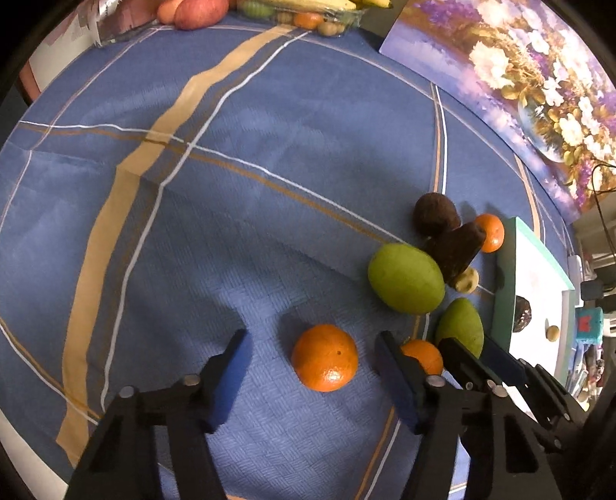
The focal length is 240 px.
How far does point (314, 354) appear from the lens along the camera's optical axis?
108mm

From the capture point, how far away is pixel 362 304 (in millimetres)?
144

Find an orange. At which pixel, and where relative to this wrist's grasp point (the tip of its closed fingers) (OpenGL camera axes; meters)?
[325,357], offset (0.007, -0.007, 0.023)

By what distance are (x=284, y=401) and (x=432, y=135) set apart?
0.270 metres

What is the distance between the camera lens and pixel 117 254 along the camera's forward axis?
0.110 m

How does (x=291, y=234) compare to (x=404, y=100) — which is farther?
(x=404, y=100)

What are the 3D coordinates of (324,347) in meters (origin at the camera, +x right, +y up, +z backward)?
(0.006, -0.037, -0.110)

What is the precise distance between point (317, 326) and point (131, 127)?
0.208 meters

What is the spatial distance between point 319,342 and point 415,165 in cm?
16.8

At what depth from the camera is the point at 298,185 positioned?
0.483ft

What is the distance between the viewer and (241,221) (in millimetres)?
134

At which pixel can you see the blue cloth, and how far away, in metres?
(231, 192), 0.135 metres

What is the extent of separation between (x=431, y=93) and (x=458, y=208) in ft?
0.608

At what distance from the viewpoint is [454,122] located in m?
0.215

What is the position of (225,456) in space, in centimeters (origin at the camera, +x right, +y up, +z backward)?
(-5.3, -11.5, -10.5)

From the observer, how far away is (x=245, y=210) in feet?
0.445

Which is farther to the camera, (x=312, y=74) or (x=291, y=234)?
(x=312, y=74)

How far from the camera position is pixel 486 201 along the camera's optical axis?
198 millimetres

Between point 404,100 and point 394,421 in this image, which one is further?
point 404,100
